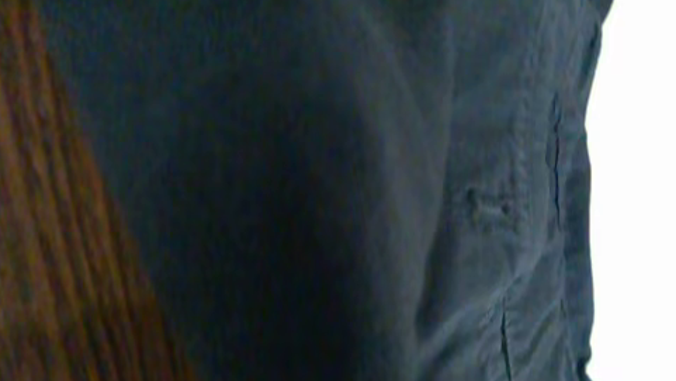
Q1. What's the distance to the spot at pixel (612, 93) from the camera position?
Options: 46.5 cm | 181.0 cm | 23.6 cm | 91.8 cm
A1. 23.6 cm

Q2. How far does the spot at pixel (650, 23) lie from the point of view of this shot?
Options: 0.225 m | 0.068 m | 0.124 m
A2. 0.225 m

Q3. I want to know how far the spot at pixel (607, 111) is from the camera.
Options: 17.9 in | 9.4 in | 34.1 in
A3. 9.4 in

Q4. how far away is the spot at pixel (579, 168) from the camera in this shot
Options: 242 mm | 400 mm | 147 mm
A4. 242 mm

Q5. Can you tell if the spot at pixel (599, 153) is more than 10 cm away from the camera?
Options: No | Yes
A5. Yes

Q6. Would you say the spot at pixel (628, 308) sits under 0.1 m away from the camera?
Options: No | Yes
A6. No

